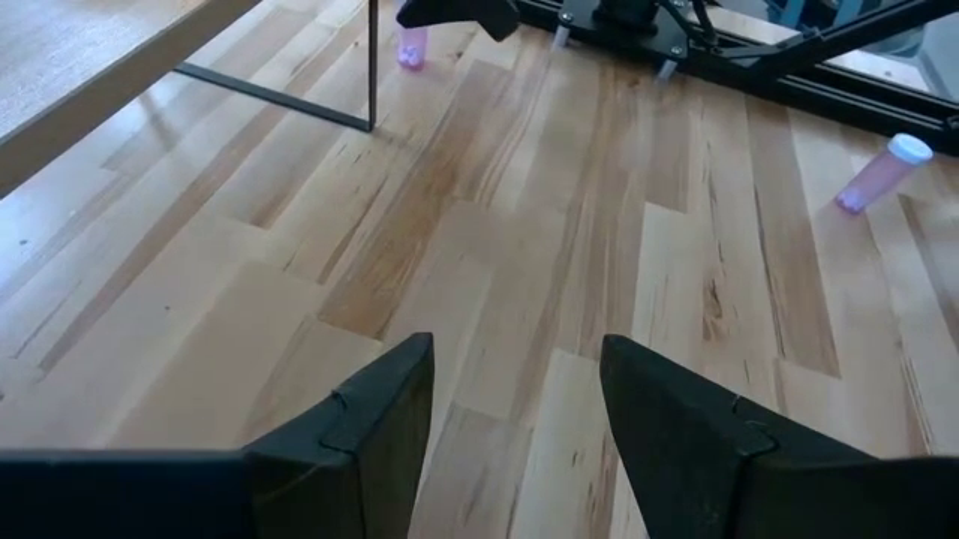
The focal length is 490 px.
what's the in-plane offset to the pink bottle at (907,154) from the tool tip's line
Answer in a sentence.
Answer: I'd say 29.5 cm right and 1.8 cm up.
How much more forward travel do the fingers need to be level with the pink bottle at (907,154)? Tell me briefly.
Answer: Close to 25.9 cm.
